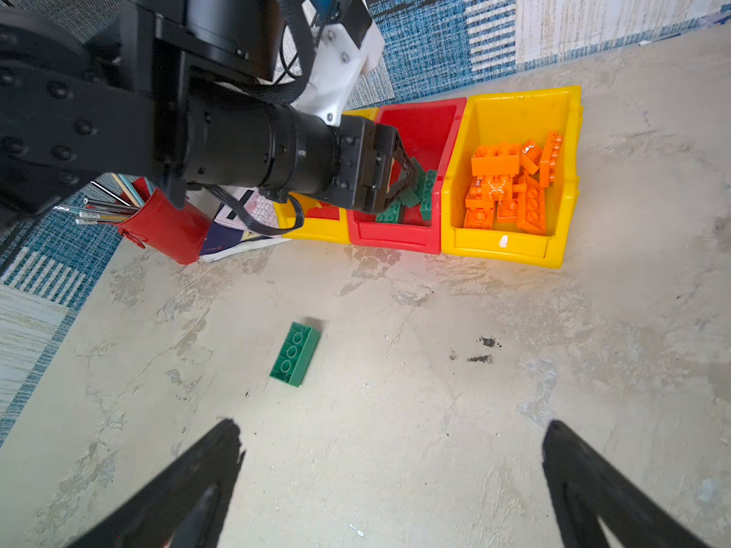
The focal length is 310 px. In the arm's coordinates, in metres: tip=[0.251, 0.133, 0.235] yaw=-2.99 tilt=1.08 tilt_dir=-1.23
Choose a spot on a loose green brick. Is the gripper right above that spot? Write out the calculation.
Loose green brick: at (296, 352)
Going straight down, the gripper lands at: (473, 471)
Error right in the picture ≈ -0.181 m
Error up in the picture ≈ 0.114 m
Picture right, in the arm's axes = (cos(yaw), sin(yaw)) = (cos(-2.99), sin(-2.99)) = (-0.989, -0.151)
Picture up, in the arm's axes = (-sin(yaw), cos(yaw)) = (0.151, -0.989)
Move = error right · picture right + error up · picture up = -0.181 · (-0.989, -0.151) + 0.114 · (0.151, -0.989) = (0.196, -0.085) m
Goal = tip + move = (0.251, 0.133) + (0.196, -0.085) = (0.447, 0.048) m
Distance to move = √(0.196² + (-0.085)²) = 0.214 m
Lined up (within 0.02 m)? 0.214 ≥ 0.02, so no
